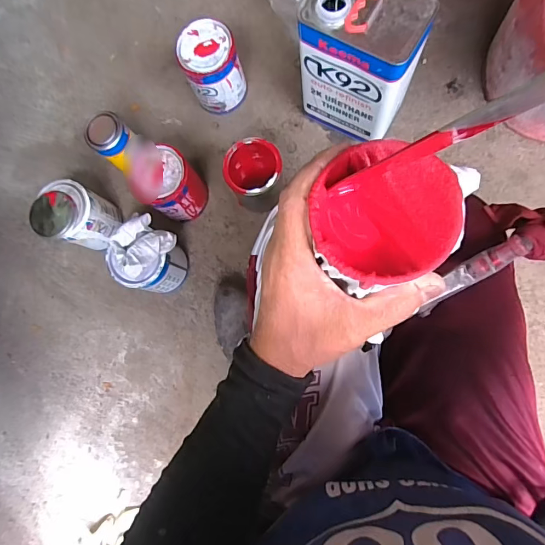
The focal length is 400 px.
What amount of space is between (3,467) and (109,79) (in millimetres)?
847

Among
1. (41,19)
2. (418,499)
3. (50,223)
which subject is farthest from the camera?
(41,19)

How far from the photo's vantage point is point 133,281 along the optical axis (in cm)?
65.1

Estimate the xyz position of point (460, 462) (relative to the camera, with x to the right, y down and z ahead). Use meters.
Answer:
(0.173, 0.176, 0.363)

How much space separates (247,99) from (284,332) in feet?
2.29

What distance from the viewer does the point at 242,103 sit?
82.3cm

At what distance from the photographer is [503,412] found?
1.134ft

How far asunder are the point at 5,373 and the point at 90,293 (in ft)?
0.83

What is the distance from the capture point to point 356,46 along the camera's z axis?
55.6 centimetres

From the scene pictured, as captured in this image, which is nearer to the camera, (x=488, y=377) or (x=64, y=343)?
(x=488, y=377)

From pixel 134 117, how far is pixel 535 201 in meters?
0.80

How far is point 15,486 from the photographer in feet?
2.53

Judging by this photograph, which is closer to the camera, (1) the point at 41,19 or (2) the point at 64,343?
(2) the point at 64,343

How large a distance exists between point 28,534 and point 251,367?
0.81 m

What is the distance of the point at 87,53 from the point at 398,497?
1029 mm

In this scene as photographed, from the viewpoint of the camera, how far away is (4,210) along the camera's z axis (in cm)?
85.7

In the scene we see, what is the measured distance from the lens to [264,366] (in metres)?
0.26

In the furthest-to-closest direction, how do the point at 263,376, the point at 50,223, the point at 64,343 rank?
1. the point at 64,343
2. the point at 50,223
3. the point at 263,376

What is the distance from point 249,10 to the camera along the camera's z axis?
856 millimetres

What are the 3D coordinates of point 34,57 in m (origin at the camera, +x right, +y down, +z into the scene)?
(-0.545, -0.490, 0.915)

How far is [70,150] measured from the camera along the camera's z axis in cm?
86.1

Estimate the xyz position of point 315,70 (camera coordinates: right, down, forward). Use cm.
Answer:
(6.8, -31.8, 64.3)

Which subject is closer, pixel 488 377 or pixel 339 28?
pixel 488 377
